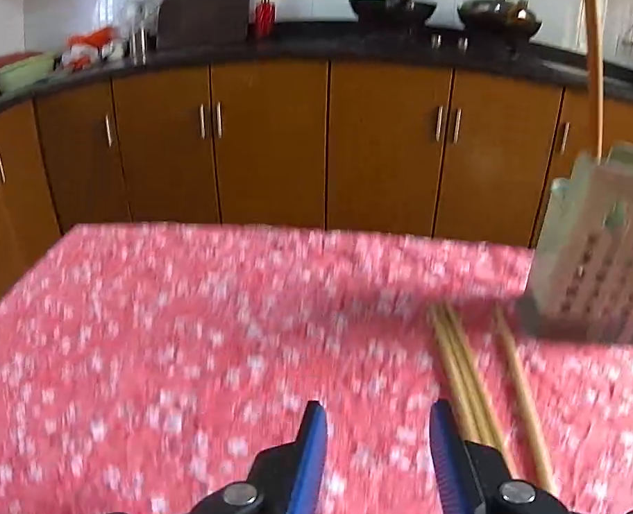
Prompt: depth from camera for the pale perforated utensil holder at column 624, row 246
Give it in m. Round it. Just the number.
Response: 0.23

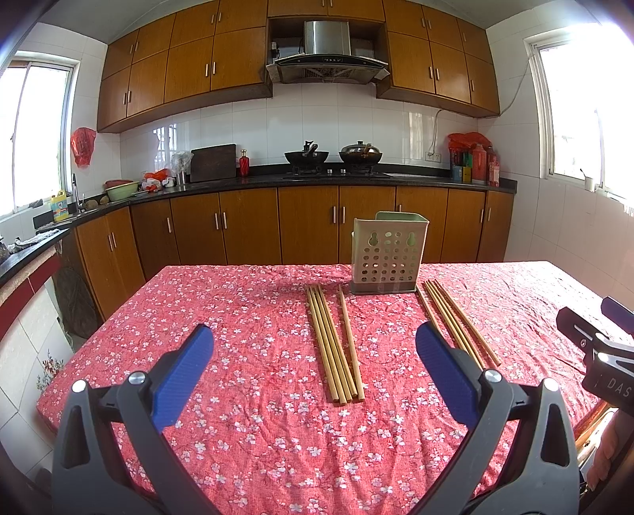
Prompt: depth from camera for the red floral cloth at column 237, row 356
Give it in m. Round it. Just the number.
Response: 0.30

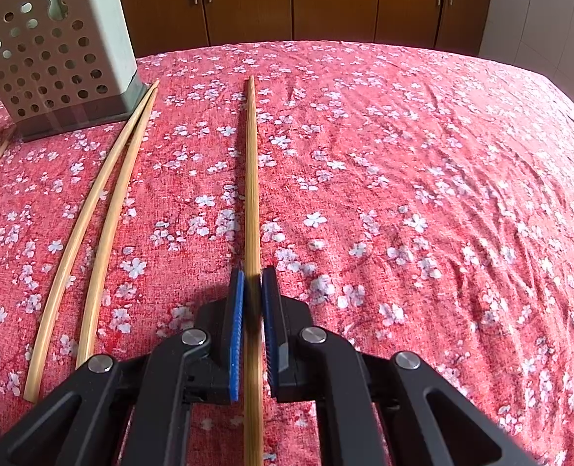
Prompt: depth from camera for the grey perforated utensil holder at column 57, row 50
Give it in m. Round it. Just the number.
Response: 0.14

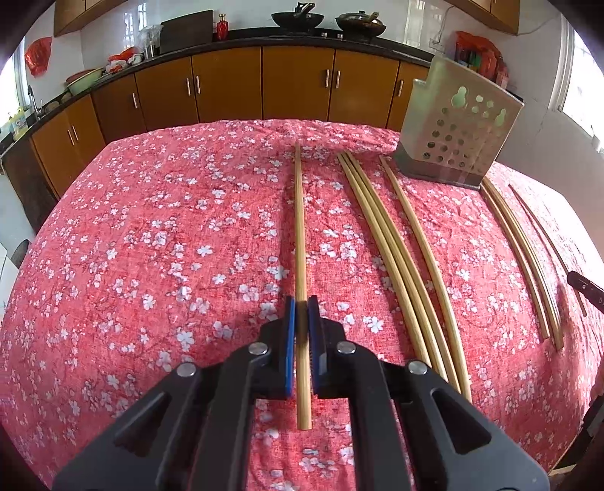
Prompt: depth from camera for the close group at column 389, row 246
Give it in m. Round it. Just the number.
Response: 0.17

